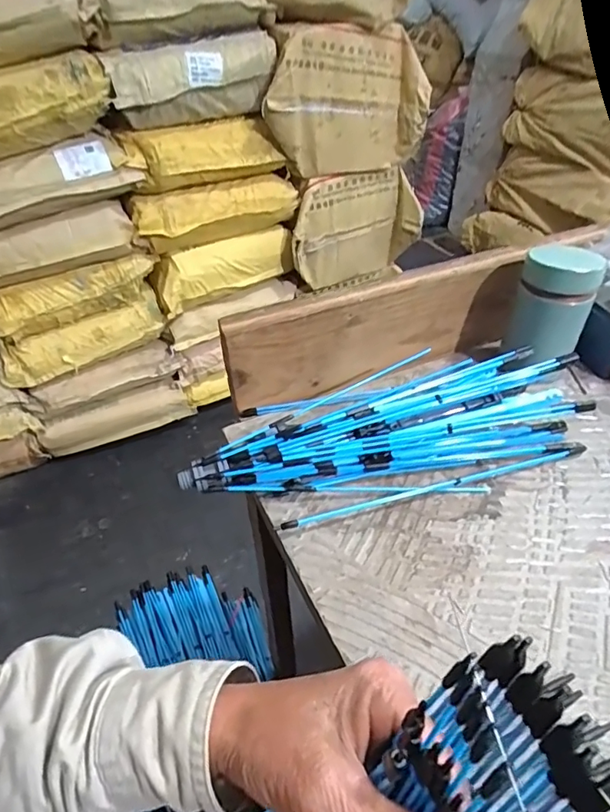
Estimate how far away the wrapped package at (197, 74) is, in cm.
112.3
